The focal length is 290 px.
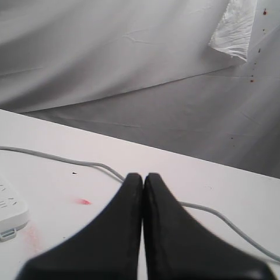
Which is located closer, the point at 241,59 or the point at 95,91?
the point at 241,59

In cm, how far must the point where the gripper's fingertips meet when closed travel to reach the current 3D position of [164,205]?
3.4

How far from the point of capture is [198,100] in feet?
3.718

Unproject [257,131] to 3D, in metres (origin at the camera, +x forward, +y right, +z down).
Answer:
(1.114, 0.452, -0.031)

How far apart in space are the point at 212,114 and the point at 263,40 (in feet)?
1.042

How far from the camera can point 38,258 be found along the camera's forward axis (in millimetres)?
57

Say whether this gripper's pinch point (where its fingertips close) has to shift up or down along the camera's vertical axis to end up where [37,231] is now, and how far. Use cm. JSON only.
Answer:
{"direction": "down", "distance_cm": 9.8}

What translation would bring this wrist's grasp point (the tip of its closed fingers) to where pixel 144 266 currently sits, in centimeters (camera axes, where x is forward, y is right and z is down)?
(25.7, 0.5, 13.3)

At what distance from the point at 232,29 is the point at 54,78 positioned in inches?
29.06

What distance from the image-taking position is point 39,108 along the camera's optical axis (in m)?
1.316

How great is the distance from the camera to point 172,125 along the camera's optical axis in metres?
1.195

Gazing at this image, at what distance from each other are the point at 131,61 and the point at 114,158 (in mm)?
608

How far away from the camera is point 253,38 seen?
3.325 feet

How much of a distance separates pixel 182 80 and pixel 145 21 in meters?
0.262

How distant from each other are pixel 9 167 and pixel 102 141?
238 millimetres

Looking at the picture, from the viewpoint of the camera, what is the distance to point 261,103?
1.076 meters

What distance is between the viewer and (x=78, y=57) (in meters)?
1.166

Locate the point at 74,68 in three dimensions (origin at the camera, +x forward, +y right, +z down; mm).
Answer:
(1192, -274, -299)

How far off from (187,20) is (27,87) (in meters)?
0.734

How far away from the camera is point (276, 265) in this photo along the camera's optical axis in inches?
16.53

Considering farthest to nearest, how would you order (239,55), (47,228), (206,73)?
(206,73)
(239,55)
(47,228)

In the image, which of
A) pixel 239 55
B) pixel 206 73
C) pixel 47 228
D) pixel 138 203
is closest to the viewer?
pixel 138 203

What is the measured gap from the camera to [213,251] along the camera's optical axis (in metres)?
0.063

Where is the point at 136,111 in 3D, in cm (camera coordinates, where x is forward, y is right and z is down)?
(121.2, -1.4, -12.0)

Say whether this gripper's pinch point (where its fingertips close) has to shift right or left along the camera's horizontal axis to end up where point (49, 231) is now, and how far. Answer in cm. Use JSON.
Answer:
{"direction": "left", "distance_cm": 12.9}

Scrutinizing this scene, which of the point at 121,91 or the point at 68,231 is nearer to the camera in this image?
the point at 68,231

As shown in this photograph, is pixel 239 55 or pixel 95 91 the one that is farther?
pixel 95 91
